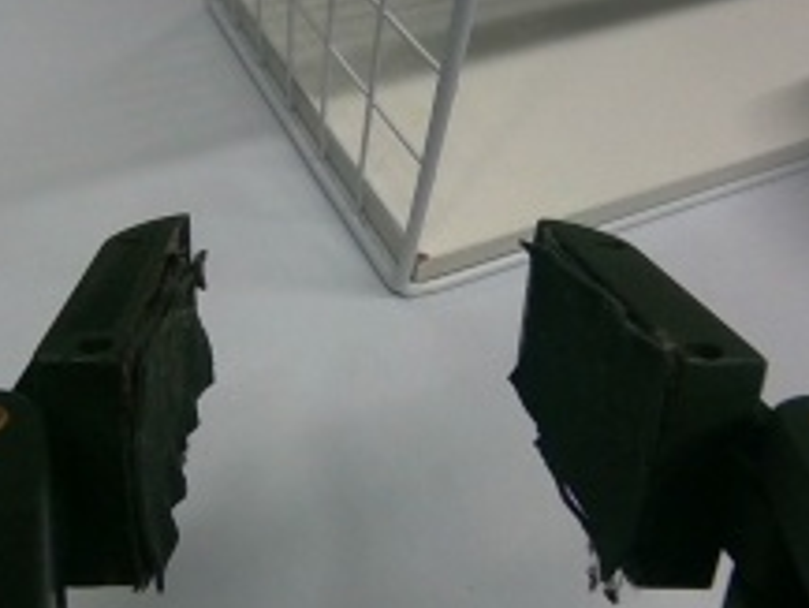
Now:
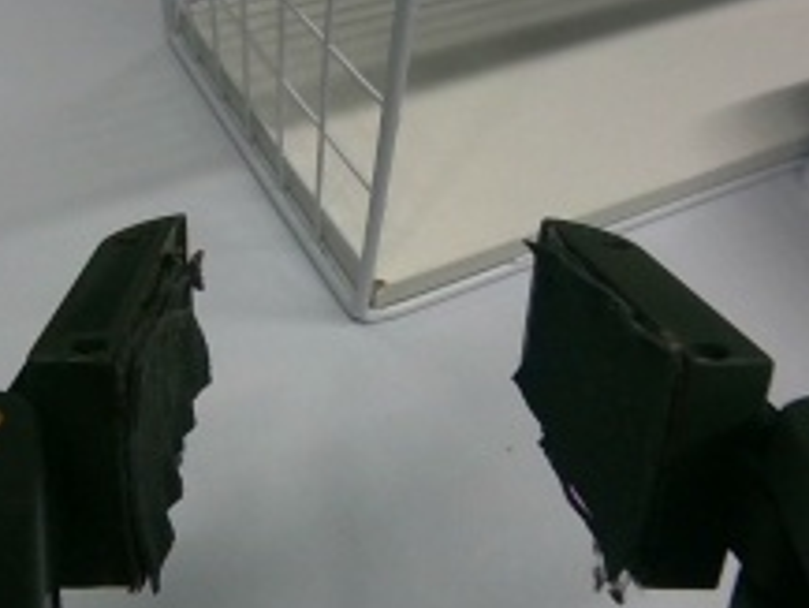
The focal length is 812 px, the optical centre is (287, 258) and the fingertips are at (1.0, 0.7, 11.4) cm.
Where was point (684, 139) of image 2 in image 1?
[736, 121]
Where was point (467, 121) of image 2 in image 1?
[514, 96]
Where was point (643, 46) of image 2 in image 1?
[695, 25]
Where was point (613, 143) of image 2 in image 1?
[663, 122]
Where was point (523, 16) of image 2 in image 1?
out of view
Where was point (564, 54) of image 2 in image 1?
[614, 31]
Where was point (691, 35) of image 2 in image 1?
[744, 15]
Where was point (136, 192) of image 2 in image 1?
[168, 159]
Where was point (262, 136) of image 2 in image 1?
[304, 105]
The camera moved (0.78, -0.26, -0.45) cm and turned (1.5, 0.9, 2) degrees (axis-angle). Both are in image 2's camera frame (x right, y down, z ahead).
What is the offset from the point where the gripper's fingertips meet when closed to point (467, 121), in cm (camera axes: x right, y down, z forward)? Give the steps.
Same point in image 1: (514, 96)
Lens distortion: small
Corrected for the turn = (514, 96) rotated by (-1.5, -0.9, -2) degrees = (494, 111)
Disparity in x = 494 - 467 = 27 px
Pixels from centre = 494 - 287 = 207 px
Depth = (focal length * move right - pixels from centre * move ahead) / disparity = (812 * 0.78 - 207 * (-0.45)) / 27 = (633.36 - (-93.15)) / 27 = 726.51 / 27 = 26.9 cm
Right of the camera = (x - centre x) * depth / focal length = (467 - 287) * 26.9 / 812 = 6.0 cm
Down from the camera = (y - centre y) * depth / focal length = (121 - 258) * 26.9 / 812 = -4.5 cm
Offset = (right, down, depth) - fingertips = (6.0, -4.5, 26.9) - (1.0, 0.7, 11.4) = (5.0, -5.2, 15.5) cm
Between the fingers? no
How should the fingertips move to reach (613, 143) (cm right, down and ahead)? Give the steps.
Same point in image 1: (663, 122)
Lens distortion: small
Corrected for the turn = (663, 122) rotated by (-1.5, -0.9, -2) degrees = (642, 132)
Disparity in x = 642 - 613 = 29 px
Pixels from centre = 642 - 287 = 355 px
Depth = (focal length * move right - pixels from centre * move ahead) / disparity = (812 * 0.78 - 355 * (-0.45)) / 29 = (633.36 - (-159.75)) / 29 = 793.11 / 29 = 27.3 cm
Right of the camera = (x - centre x) * depth / focal length = (613 - 287) * 27.3 / 812 = 11.0 cm
Down from the camera = (y - centre y) * depth / focal length = (143 - 258) * 27.3 / 812 = -3.9 cm
Offset = (right, down, depth) - fingertips = (11.0, -3.9, 27.3) - (1.0, 0.7, 11.4) = (10.0, -4.6, 15.9) cm
Between the fingers? no
